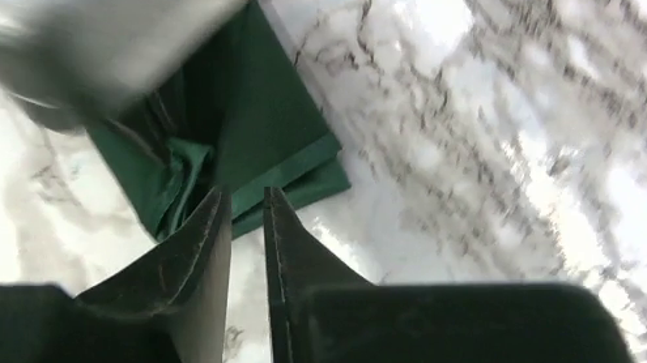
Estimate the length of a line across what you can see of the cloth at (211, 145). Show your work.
Physical span ≈ 9.0 cm
Edges: (127, 194), (306, 91)
Apparent span = √((306 - 127)² + (194 - 91)²) = 207 px
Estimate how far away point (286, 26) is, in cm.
21.1
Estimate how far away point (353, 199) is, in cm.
20.6
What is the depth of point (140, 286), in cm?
7.9
